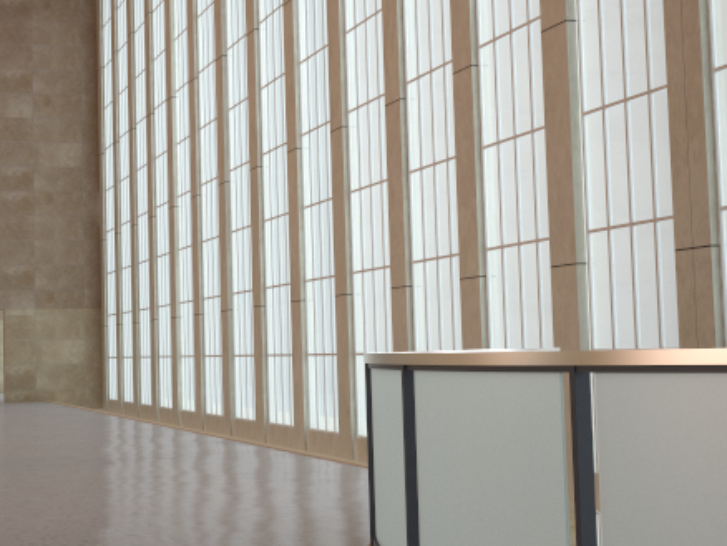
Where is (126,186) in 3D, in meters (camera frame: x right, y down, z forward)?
(-8.83, -3.22, 54.29)

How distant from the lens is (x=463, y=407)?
957 cm

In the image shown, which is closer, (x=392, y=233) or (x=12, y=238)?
(x=392, y=233)

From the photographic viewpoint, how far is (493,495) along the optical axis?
9193mm

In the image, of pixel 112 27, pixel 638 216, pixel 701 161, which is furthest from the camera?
pixel 112 27

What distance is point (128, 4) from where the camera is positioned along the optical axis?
174ft

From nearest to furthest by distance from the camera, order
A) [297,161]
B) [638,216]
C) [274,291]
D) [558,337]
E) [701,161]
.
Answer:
[701,161] < [638,216] < [558,337] < [297,161] < [274,291]

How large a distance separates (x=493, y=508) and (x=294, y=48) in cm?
2558

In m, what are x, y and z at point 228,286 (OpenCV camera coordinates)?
(-3.68, 0.36, 39.77)

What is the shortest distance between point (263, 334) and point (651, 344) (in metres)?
18.1

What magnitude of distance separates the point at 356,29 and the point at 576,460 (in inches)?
893

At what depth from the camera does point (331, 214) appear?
31.8 metres

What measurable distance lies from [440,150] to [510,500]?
17475 mm

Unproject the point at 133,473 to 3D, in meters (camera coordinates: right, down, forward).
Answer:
(-3.49, 3.05, 22.15)

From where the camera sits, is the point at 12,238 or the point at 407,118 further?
the point at 12,238

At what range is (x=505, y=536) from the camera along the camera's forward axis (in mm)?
9063

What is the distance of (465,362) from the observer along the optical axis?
940 cm

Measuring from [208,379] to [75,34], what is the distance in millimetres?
22458

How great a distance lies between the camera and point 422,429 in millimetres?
10334

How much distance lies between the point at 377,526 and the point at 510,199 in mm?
11871

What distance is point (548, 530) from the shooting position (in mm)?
8631

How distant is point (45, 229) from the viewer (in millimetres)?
58520
